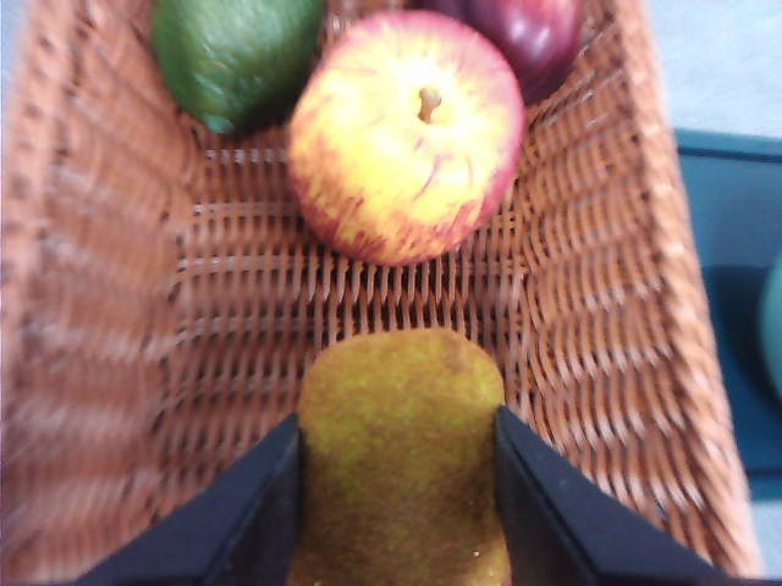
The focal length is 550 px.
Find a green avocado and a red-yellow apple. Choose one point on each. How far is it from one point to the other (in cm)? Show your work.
Green avocado: pixel (231, 56), depth ≈ 17.5 cm
Red-yellow apple: pixel (406, 134), depth ≈ 15.1 cm
Gap across the image ≈ 6.3 cm
Depth gap = 17.5 − 15.1 = 2.4 cm
Total distance = √(gap across the image² + depth gap²) = √(6.3² + 2.4²) = 6.7 cm
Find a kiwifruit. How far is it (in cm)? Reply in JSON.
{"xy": [401, 459], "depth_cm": 10.3}
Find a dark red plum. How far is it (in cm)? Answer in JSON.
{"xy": [527, 38], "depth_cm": 18.5}
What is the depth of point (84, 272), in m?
0.154
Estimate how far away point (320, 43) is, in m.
0.195
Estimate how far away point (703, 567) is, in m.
0.068
